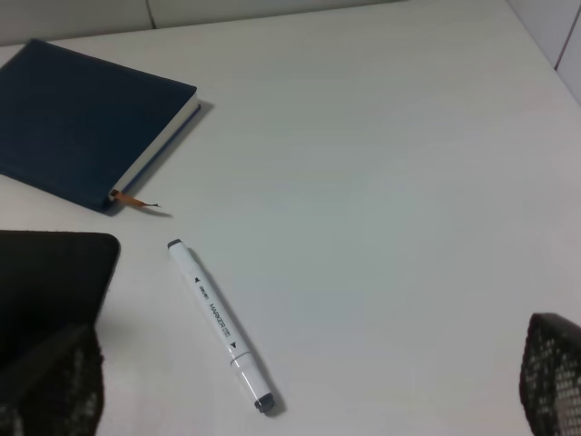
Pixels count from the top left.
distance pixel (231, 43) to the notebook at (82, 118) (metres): 0.194
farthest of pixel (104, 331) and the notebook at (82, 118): notebook at (82, 118)
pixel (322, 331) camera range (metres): 0.398
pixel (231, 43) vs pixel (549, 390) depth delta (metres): 0.524
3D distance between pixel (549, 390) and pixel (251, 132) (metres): 0.455
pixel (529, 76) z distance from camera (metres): 0.568
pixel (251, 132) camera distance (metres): 0.534
